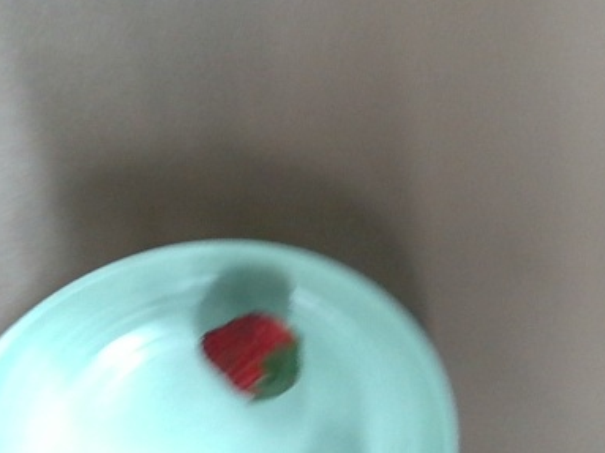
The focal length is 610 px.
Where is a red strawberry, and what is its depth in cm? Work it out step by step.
Location: (256, 351)
Opposite edges: (229, 322), (288, 385)
Size in the image = sqrt((288 - 229)**2 + (385 - 322)**2) = 86 px
Real size ~ 3.2 cm
Distance from the camera = focal length * real size / size in the image = 610 * 3.2 / 86 = 22.7 cm
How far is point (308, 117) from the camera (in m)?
0.230
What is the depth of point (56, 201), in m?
0.216
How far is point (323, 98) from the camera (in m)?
0.229
